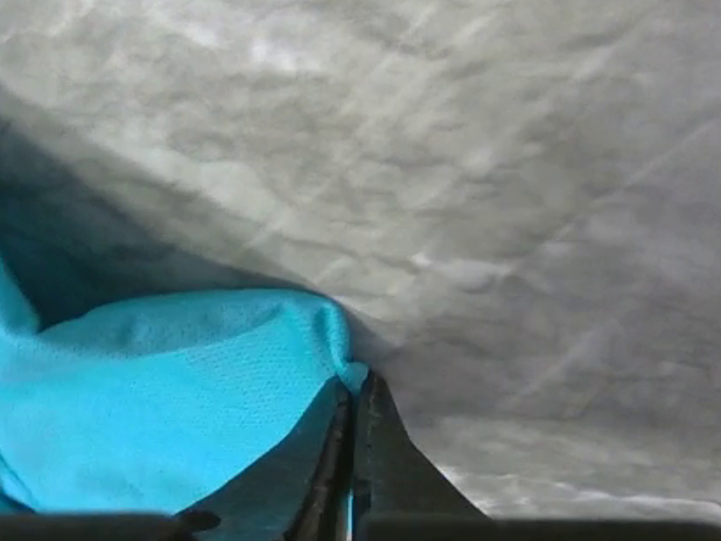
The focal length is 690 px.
Distance of the spot at (x=184, y=503) relative to the spot at (x=413, y=231)?
1. 231 millimetres
2. 116 millimetres
2.
What is the distance between the camera and the spot at (x=221, y=323)?
1. 138 millimetres
2. 66 millimetres
1.
i need the depth for the spot at (x=184, y=503)
1. 41 millimetres
2. 406 millimetres
3. 88 millimetres
4. 189 millimetres
4.
Estimate the distance that separates the spot at (x=230, y=506) and the spot at (x=569, y=429).
1. 20 millimetres
2. 42 millimetres
3. 10 millimetres
4. 88 millimetres
4.
